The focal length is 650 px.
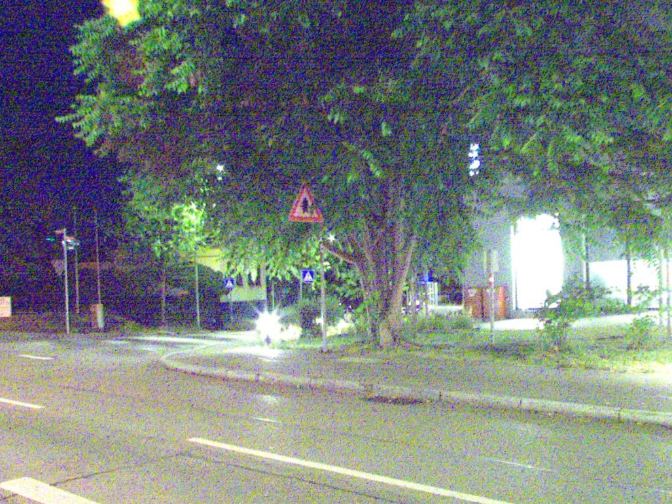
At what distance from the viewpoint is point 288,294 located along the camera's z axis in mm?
57369

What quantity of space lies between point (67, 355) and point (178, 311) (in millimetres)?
22365

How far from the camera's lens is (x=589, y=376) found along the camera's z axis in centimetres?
880

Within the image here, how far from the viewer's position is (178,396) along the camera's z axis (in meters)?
9.05

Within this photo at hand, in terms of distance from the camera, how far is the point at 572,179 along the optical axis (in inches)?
493

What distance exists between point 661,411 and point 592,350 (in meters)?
4.63

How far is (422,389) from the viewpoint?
8469mm

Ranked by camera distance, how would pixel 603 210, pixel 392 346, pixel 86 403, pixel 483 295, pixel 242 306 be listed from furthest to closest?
pixel 242 306 > pixel 483 295 > pixel 392 346 > pixel 603 210 > pixel 86 403

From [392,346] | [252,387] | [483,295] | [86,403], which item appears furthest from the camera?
[483,295]

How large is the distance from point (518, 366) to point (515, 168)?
4.33 meters

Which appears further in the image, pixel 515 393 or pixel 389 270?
pixel 389 270

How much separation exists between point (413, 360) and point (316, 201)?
318cm

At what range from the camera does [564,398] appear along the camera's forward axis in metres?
7.50

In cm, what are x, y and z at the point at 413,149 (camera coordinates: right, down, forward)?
(120, -153, 1024)

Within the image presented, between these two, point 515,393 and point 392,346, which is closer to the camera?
point 515,393

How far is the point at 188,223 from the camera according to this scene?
33181 mm

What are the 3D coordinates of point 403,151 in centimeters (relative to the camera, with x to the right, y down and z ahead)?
(101, -145, 988)

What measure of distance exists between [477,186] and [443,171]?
640 millimetres

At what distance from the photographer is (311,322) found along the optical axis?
21.0 metres

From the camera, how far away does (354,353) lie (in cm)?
1223

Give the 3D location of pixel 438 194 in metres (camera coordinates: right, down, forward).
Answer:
(1.75, -0.94, 11.22)

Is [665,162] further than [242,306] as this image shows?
No

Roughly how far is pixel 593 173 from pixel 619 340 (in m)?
3.57
